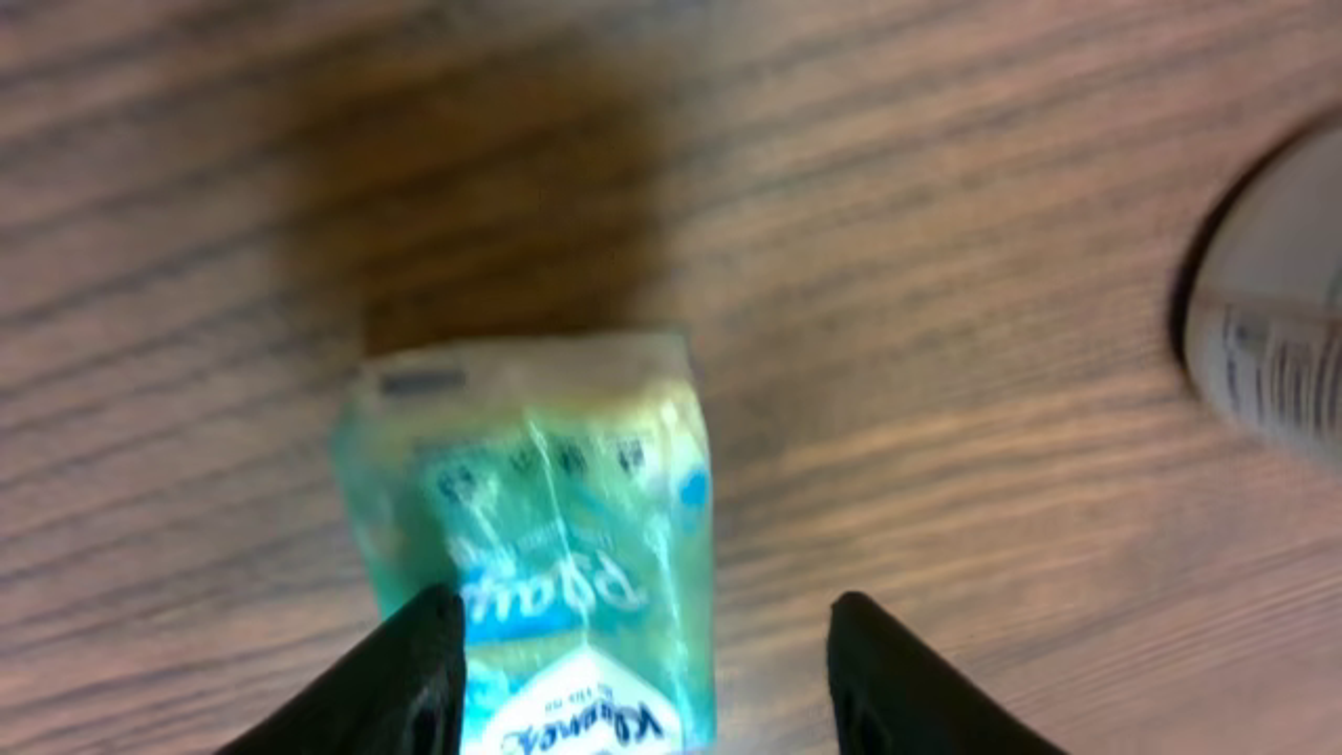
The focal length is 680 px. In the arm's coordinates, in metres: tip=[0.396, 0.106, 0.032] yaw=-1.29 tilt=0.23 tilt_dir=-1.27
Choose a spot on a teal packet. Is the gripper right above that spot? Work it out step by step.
Teal packet: pixel (518, 447)
Where the gripper would land: (663, 623)
Gap right in the picture ≈ -0.018 m
Gap up in the picture ≈ 0.028 m
Picture right, in the arm's axes = (cos(yaw), sin(yaw)) = (cos(-1.29), sin(-1.29)) = (0.277, -0.961)
Picture up, in the arm's axes = (-sin(yaw), cos(yaw)) = (0.961, 0.277)
Move = gap right * picture right + gap up * picture up = -0.018 * (0.277, -0.961) + 0.028 * (0.961, 0.277) = (0.022, 0.025) m
New position = tip + move = (0.396, 0.106) + (0.022, 0.025) = (0.418, 0.131) m
Distance to move = sqrt(0.022^2 + 0.025^2) = 0.033 m
Lined up (within 0.02 m)? 0.033 >= 0.02, so no
